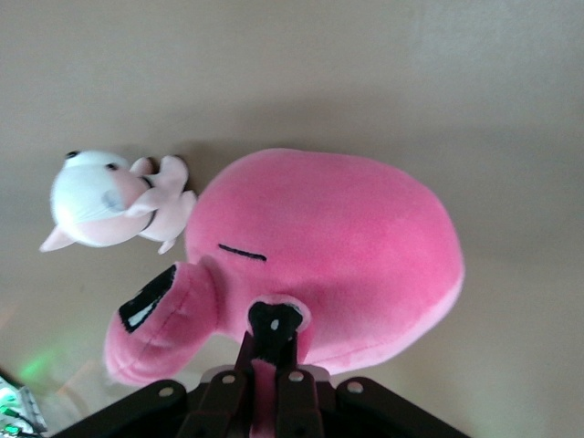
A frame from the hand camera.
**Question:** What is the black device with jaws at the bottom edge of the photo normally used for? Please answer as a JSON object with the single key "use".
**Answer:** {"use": "grasping and holding objects"}

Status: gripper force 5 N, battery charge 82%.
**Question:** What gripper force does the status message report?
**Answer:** The reported gripper force is 5 N.

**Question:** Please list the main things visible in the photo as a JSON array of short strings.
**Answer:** ["large pink plush toy", "small white and pink plush toy", "black gripper", "plain greyish-beige surface", "partly visible electronics with green light"]

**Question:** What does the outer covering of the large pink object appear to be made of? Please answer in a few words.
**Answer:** Soft plush fabric.

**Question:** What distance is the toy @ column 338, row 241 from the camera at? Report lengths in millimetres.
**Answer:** 161 mm.

